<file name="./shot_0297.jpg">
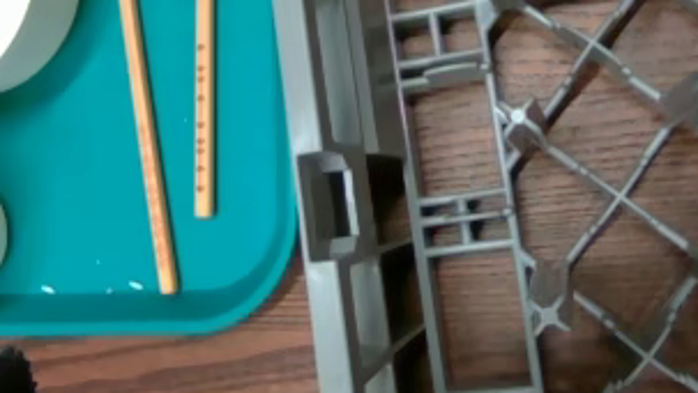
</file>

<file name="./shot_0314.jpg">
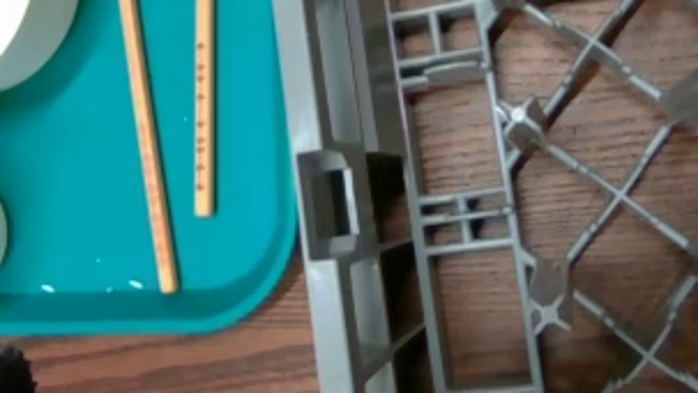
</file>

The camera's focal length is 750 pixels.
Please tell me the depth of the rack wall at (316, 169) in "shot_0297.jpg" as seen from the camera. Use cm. 20.7
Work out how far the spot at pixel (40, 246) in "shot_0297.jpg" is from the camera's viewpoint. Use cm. 34.5
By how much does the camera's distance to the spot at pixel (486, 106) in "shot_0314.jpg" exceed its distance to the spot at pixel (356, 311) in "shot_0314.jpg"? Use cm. 7.3
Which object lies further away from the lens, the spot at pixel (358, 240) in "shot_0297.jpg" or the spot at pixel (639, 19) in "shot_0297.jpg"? spot at pixel (639, 19) in "shot_0297.jpg"
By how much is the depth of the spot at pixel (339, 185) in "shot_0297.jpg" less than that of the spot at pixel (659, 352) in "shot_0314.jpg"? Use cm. 5.6
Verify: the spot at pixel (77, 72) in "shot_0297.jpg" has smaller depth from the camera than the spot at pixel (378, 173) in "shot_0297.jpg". No
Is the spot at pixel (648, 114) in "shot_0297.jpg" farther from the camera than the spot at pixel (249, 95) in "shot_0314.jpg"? No
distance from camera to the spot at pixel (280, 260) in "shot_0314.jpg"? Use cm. 30.0
